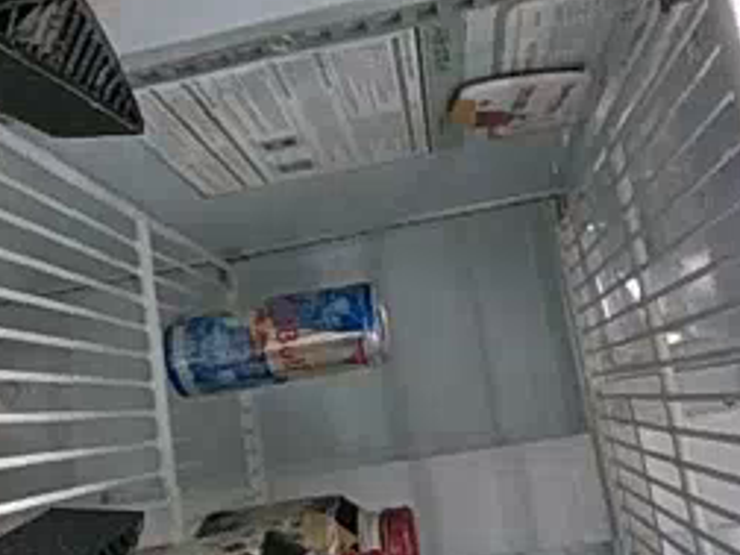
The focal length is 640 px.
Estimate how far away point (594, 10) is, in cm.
26.4
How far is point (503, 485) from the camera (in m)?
0.500
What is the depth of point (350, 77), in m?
0.288
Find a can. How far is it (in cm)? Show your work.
Pixel: (312, 333)
Endpoints: (169, 361), (382, 320)
Apparent size = sqrt((382 - 169)^2 + (361 - 320)^2) = 217 px
Real size ≈ 13.0 cm
Distance from the camera = focal length * real size / apparent size = 640 * 13.0 / 217 = 38.3 cm
